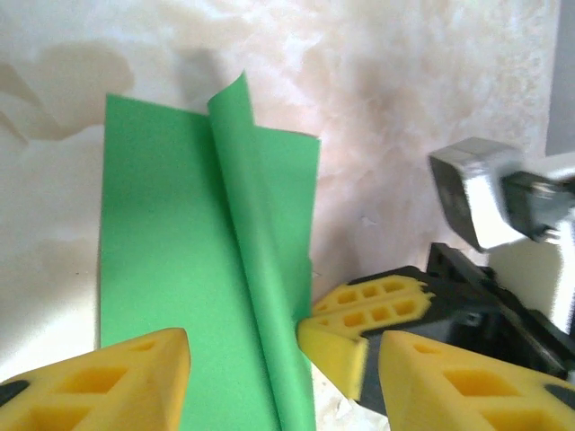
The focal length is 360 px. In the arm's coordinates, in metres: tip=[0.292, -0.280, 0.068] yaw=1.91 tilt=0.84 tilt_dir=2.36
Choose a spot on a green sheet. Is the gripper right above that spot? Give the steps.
Green sheet: at (208, 195)
Spot straight below the gripper: (180, 296)
Error right in the picture ≈ 0.013 m
Error up in the picture ≈ 0.038 m
Picture right, in the arm's axes = (cos(yaw), sin(yaw)) = (cos(1.91), sin(1.91)) = (-0.333, 0.943)
Picture up, in the arm's axes = (-sin(yaw), cos(yaw)) = (-0.943, -0.333)
Move = error right · picture right + error up · picture up = 0.013 · (-0.333, 0.943) + 0.038 · (-0.943, -0.333) = (-0.040, 0.000) m
New position = tip + move = (0.292, -0.280) + (-0.040, 0.000) = (0.252, -0.280) m
Distance to move = √((-0.040)² + 0.000²) = 0.040 m
Lined up (within 0.02 m)? 0.040 ≥ 0.02, so no
